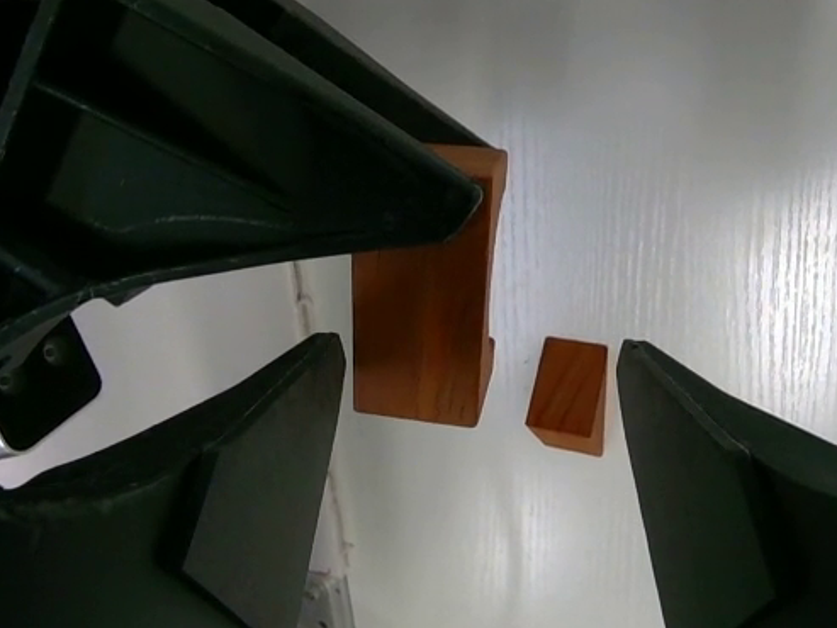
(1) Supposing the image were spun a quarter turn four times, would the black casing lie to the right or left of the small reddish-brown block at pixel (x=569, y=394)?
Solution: left
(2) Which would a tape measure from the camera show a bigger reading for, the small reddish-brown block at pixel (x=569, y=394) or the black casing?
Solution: the small reddish-brown block
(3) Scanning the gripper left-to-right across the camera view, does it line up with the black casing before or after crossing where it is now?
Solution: before
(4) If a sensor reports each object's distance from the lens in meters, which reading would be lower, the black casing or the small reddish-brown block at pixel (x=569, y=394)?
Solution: the black casing
